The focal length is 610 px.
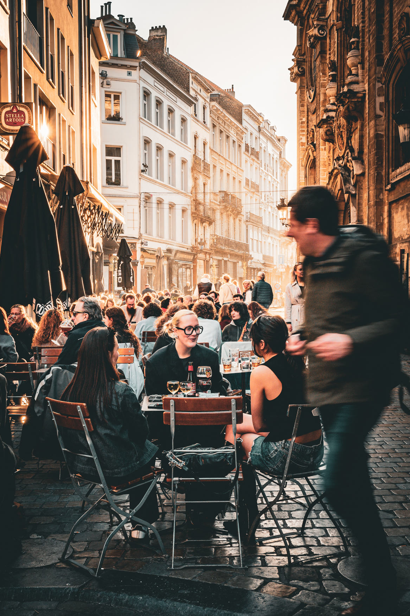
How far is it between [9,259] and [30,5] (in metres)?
13.0

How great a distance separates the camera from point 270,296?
54.7 feet

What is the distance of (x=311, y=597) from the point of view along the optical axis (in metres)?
3.52

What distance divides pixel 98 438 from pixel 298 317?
901 centimetres

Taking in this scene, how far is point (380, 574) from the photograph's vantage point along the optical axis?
294cm

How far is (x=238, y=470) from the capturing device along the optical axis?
4117mm

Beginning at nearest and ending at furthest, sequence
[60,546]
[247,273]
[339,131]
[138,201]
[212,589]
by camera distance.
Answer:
[212,589] → [60,546] → [339,131] → [138,201] → [247,273]

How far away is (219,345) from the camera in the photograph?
9083mm

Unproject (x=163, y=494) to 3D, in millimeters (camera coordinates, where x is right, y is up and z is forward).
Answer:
(-372, -1673, 5452)

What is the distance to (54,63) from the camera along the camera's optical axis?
1977 cm

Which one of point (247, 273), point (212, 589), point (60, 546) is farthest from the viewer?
point (247, 273)

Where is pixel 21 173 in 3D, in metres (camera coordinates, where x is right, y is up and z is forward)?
(-2.46, 1.81, 8.16)

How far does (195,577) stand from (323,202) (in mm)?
2413

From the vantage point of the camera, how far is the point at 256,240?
69.1 m

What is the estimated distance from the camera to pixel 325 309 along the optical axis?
296cm

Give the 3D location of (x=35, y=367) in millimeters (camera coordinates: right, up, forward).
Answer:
(-2130, -751, 7636)

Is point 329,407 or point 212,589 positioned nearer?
point 329,407

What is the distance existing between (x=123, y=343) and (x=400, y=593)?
4.85 metres

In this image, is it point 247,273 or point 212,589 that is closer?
point 212,589

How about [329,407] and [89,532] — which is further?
[89,532]

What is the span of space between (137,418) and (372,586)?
1.90m

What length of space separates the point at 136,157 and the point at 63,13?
15.9 metres

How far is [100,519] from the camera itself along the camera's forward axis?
15.9 ft
